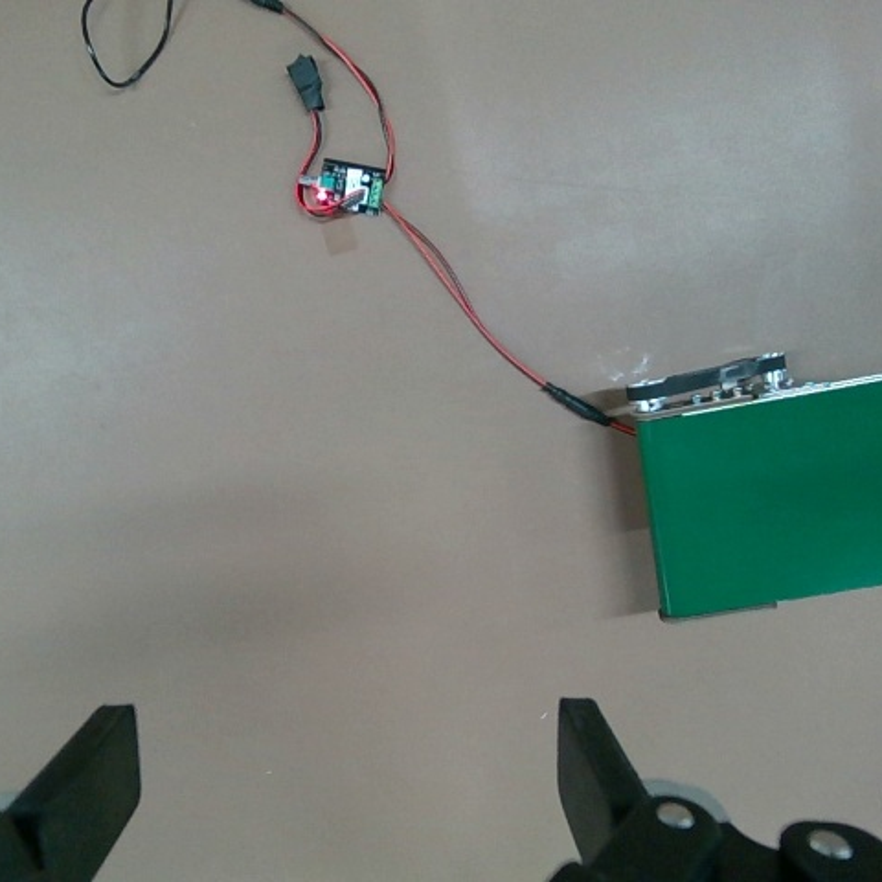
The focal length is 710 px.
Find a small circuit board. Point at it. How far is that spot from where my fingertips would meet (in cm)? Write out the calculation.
Where the fingertips would meet: pixel (352, 718), depth ≈ 16.4 cm
Small circuit board: pixel (348, 184), depth ≈ 54.1 cm
Forward = object depth - fingertip depth = 54.1 - 16.4 = 37.7 cm
Right of the fingertips ≈ -2.7 cm
Down from the fingertips ≈ -26.3 cm
Distance = √(forward² + right² + down²) = √(37.7² + (-2.7)² + (-26.3)²) = 46.0 cm
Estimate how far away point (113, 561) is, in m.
0.611
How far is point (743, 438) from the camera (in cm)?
49.8
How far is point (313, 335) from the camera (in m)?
0.572
